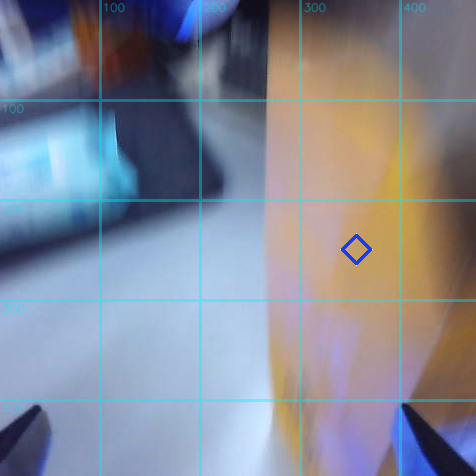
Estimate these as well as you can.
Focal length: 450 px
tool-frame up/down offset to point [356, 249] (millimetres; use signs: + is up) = 11
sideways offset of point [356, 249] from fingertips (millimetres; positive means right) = 35
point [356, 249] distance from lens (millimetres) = 129
